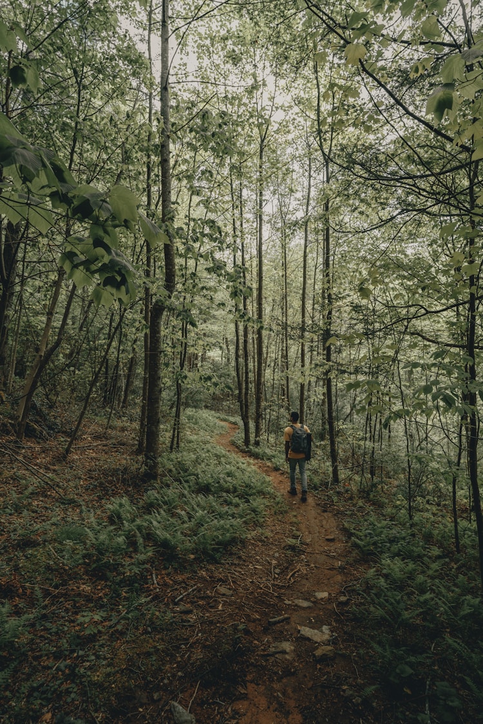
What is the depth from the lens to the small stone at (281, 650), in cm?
362.3
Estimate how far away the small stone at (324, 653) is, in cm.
358.4
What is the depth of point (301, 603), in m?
4.531
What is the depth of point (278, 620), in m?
4.121
